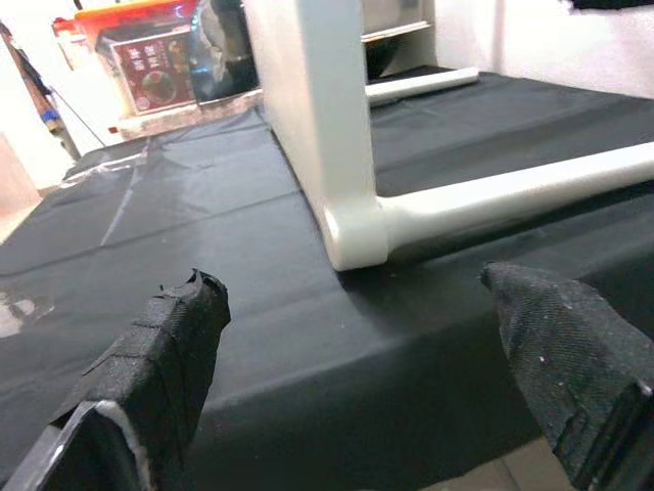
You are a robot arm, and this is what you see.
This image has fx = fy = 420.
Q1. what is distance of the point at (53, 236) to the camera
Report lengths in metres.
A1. approximately 0.490 metres

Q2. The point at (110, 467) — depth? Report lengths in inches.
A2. approximately 2.4 inches

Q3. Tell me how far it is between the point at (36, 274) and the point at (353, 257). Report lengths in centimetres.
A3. approximately 33.2 centimetres

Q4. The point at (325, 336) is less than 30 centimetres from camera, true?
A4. yes

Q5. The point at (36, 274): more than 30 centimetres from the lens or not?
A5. yes

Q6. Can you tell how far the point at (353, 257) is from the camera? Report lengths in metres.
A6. approximately 0.274 metres

